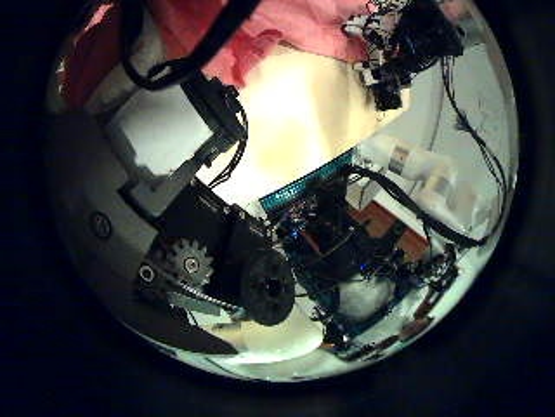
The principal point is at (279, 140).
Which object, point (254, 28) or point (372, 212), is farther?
point (372, 212)

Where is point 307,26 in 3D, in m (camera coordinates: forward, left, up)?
(0.143, -0.039, 0.158)

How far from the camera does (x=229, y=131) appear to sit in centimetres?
9.7

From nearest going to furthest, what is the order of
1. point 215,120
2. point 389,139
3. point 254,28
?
point 215,120
point 254,28
point 389,139

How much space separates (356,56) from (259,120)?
226 mm

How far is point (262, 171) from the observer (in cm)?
21.5

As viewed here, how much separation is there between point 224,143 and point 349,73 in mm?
257

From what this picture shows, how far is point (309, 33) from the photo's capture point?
15.1 cm

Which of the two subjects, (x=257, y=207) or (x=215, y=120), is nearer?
(x=215, y=120)

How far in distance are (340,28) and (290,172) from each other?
0.919ft

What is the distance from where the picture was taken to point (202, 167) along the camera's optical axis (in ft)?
0.55

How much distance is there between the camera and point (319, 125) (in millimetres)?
234

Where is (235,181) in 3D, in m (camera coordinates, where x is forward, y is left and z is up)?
(0.199, 0.071, -0.065)

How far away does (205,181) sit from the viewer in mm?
178

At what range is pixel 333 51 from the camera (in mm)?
183

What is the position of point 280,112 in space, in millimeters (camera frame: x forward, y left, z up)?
(191, -1, 42)

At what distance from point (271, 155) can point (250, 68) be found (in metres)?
0.13

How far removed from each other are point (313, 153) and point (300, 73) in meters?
0.15

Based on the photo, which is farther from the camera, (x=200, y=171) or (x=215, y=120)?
(x=200, y=171)

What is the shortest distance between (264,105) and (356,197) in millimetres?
1270

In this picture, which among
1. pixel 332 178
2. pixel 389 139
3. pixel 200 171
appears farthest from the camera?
pixel 332 178

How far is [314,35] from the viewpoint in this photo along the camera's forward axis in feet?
0.52

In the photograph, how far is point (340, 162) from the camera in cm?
38.6
